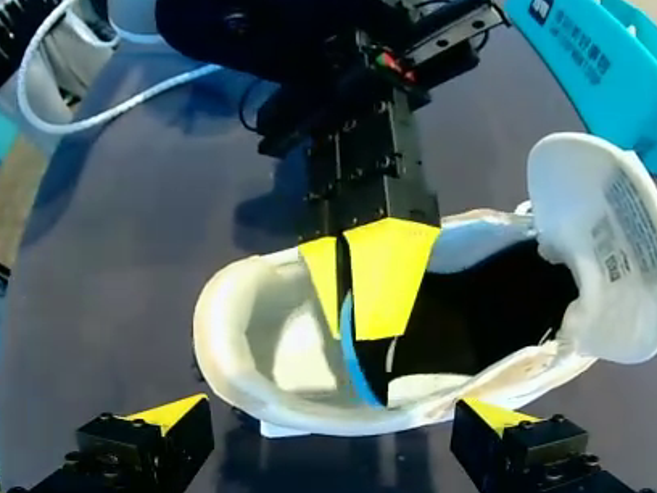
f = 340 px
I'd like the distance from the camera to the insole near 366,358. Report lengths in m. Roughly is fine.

0.11 m

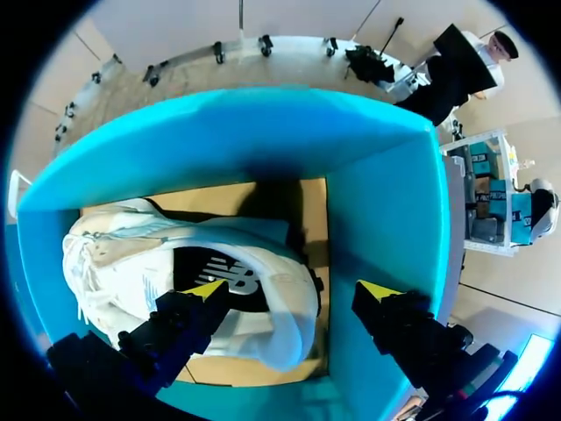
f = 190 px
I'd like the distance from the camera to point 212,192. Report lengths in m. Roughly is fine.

0.17 m

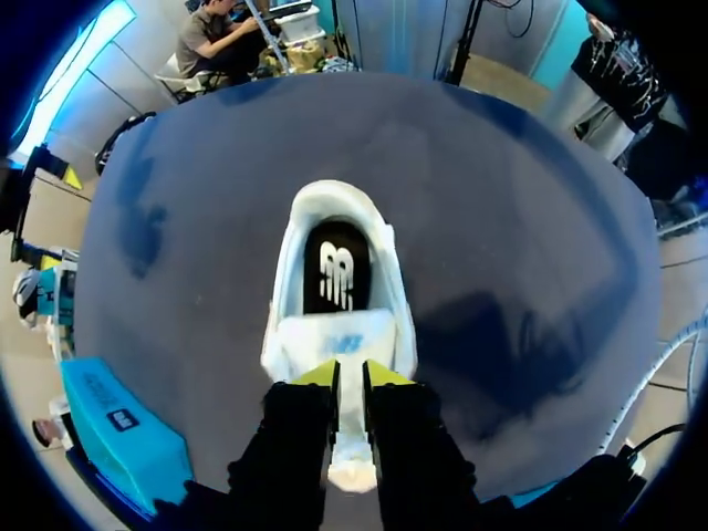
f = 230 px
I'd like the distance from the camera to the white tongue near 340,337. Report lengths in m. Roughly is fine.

0.12 m

